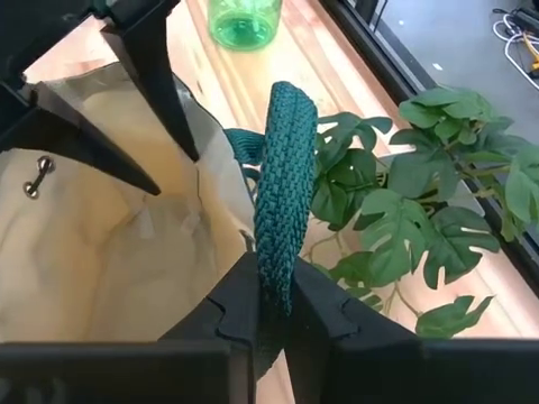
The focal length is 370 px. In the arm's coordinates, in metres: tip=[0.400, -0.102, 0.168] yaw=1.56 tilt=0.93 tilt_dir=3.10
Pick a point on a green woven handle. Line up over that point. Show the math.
Green woven handle: pixel (274, 242)
Spot straight below the gripper: (270, 265)
Gap right in the image ≈ -0.002 m
Gap up in the image ≈ -0.003 m
Image right, in the arm's axes = (cos(yaw), sin(yaw)) = (cos(1.56), sin(1.56)) = (0.011, 1.000)
Image up, in the arm's axes = (-sin(yaw), cos(yaw)) = (-1.000, 0.011)
Move = gap right × image right + gap up × image up = -0.002 × (0.011, 1.000) + (-0.003) × (-1.000, 0.011) = (0.003, -0.002) m
Goal = tip + move = (0.400, -0.102) + (0.003, -0.002) = (0.403, -0.104) m
Length of the move = √(0.003² + (-0.002)²) = 0.004 m
Lined up already (within 0.02 m)? 0.004 < 0.02, so yes
